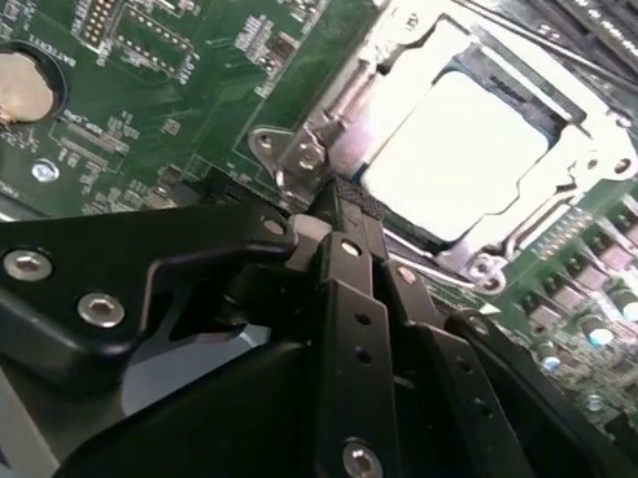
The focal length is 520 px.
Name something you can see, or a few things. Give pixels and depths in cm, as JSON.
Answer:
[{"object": "black metal-framed square socket", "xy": [573, 127], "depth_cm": 14.7}]

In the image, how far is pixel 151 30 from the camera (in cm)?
13.8

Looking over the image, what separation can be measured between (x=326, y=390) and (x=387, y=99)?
0.304ft

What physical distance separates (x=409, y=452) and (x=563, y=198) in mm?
114

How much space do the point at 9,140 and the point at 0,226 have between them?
0.096 m

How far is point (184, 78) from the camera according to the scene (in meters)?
0.145

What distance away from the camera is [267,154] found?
157 mm

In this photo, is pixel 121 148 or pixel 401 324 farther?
pixel 121 148

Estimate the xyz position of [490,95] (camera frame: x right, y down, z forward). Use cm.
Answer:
(4.7, -3.9, 14.0)

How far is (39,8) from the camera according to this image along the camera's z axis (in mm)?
135

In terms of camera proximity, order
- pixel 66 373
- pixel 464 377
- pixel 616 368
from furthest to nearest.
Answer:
pixel 616 368, pixel 464 377, pixel 66 373

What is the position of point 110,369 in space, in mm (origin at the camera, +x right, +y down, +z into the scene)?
(-29, 18, 70)

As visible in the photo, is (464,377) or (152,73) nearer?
(464,377)

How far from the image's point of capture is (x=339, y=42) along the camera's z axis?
0.460 feet

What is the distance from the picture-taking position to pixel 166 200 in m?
0.166

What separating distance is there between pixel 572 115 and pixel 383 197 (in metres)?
0.059

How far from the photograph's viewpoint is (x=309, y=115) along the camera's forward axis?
14.7 cm

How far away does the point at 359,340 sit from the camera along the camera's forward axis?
0.290ft
